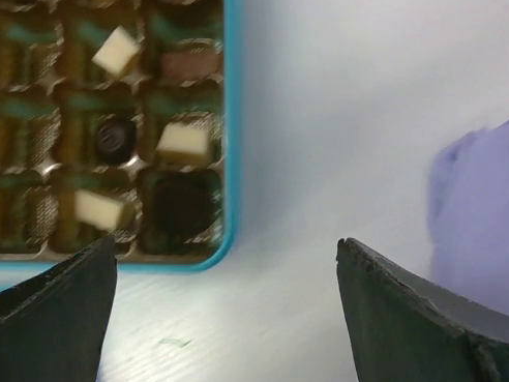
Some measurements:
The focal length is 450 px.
Q: Estimate the chocolate @ (116, 49)'s real width, not how big it looks in the image. (Unit: centimetres) No need to be exact.
A: approximately 2 cm
Q: Estimate the camera's range to the chocolate @ (116, 49). (Unit: centimetres) No need to be exact.
A: approximately 23 cm
